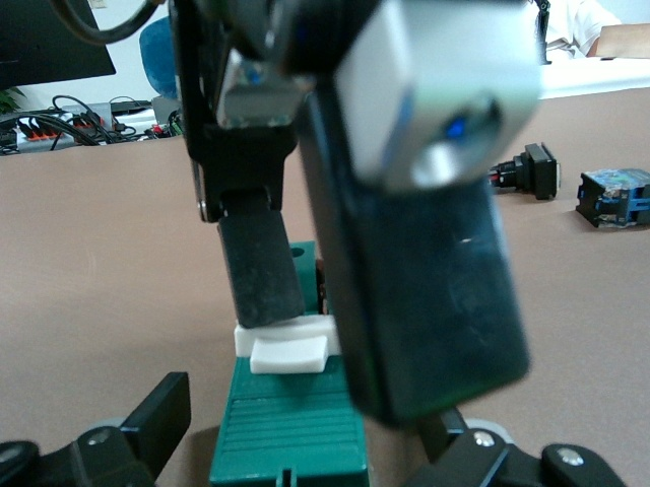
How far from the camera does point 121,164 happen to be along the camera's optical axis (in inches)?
21.12

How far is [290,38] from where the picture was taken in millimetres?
62

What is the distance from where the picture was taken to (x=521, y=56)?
5.7cm

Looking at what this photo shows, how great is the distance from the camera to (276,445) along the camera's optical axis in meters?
0.112

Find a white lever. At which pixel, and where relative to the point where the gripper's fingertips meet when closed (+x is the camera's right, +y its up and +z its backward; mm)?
(289, 353), offset (-2, 28, 35)

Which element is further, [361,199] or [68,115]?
[68,115]

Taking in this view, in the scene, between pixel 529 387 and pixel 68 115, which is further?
pixel 68 115

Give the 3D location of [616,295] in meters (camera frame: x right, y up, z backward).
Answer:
(0.151, -0.025, -0.204)

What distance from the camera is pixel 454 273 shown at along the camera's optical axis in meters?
0.070

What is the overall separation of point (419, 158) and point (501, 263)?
26 millimetres

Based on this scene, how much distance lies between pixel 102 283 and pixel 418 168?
10.22 inches

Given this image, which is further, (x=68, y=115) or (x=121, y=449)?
(x=68, y=115)

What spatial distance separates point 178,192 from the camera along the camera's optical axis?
1.361 feet

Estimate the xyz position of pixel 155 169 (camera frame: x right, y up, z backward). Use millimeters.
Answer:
(-220, 100, -500)

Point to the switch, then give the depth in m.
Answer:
(294,436), 0.114 m

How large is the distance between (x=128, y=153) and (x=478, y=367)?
2.108ft

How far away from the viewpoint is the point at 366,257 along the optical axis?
67mm

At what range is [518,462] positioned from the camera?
0.336 ft

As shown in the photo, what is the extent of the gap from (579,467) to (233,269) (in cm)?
10.9
